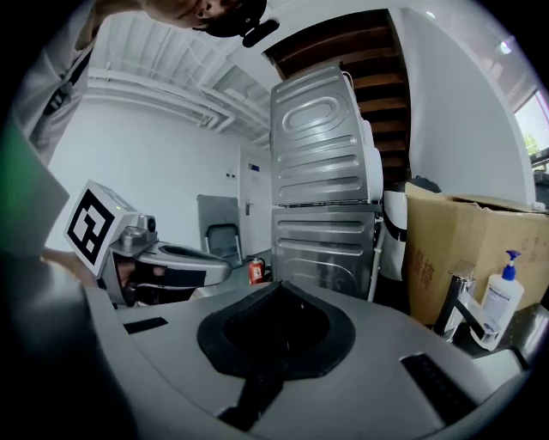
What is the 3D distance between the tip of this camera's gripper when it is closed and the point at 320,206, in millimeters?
487

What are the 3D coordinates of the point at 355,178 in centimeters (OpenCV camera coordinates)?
(29.9, -16.0, 45.5)

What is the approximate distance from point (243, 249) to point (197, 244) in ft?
2.736

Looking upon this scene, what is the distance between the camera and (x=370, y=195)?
1.464 ft

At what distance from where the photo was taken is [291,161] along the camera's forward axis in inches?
23.91

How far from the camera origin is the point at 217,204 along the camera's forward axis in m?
1.662

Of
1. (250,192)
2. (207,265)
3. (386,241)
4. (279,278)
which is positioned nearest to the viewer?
(207,265)

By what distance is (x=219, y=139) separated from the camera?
1.799 m

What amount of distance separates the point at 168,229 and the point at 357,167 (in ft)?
6.116

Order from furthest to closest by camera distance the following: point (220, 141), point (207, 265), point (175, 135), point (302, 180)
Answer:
point (220, 141)
point (175, 135)
point (302, 180)
point (207, 265)

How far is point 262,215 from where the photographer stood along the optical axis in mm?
2670

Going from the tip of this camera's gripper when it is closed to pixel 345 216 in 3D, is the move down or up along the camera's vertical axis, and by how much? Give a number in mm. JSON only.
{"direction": "up", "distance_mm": 61}

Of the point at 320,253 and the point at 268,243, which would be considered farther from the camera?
the point at 268,243

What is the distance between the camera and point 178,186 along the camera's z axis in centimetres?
137.1

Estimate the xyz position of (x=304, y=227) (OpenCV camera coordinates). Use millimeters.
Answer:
(118, 39, 594)

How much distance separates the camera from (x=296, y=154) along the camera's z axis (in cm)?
59.0

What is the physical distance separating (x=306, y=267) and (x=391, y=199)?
0.925 meters

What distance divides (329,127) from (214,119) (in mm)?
1815

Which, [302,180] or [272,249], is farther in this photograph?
[272,249]

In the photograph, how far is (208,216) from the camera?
154.5 centimetres

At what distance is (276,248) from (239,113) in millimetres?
2056

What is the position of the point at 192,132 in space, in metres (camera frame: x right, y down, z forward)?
(-1.247, -1.234, 1.444)

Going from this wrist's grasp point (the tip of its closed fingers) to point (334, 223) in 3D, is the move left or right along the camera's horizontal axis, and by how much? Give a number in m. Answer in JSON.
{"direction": "right", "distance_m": 0.238}

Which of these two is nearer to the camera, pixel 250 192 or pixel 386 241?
pixel 386 241

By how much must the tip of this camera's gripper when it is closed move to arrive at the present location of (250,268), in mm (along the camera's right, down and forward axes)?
(-235, 353, 901)

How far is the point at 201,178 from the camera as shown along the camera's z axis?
161.6 cm

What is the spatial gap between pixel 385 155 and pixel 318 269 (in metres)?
1.873
